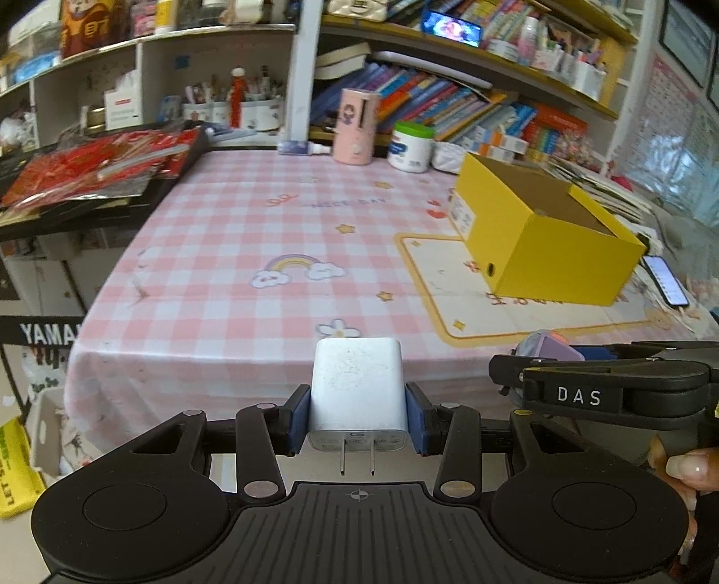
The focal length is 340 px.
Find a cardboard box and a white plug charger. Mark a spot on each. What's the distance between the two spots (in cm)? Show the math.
Cardboard box: at (538, 236), depth ≈ 33.6 cm
White plug charger: at (358, 406), depth ≈ 13.2 cm
Offset in the image plane ≈ 23.5 cm
Depth offset = 33.6 - 13.2 = 20.4 cm
Total distance = √(offset in the image plane² + depth offset²) = √(23.5² + 20.4²) = 31.1 cm
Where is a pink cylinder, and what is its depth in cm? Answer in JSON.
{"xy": [355, 128], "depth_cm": 61.5}
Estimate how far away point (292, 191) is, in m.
0.53
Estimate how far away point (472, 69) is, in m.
0.72
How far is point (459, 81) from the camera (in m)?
0.70
